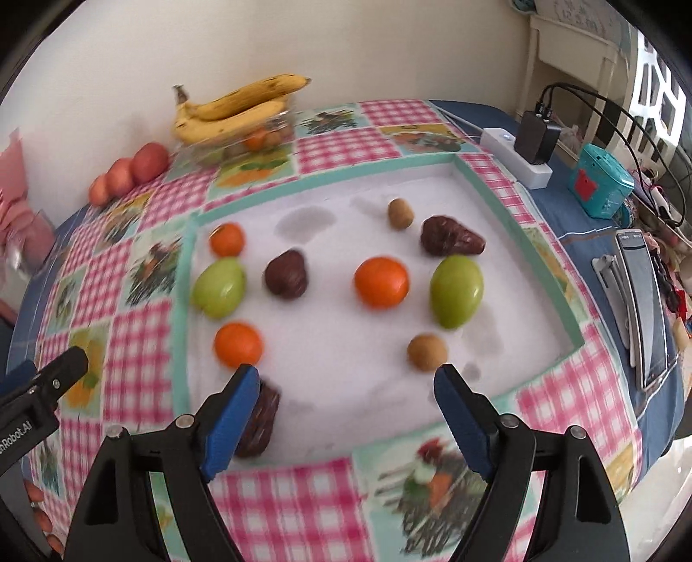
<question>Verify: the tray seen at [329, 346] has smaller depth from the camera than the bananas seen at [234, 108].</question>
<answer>yes</answer>
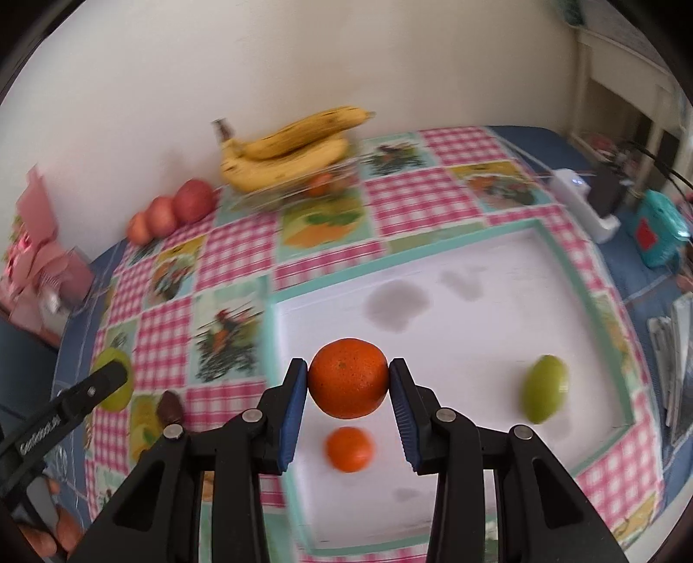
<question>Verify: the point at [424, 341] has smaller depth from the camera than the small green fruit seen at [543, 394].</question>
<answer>no</answer>
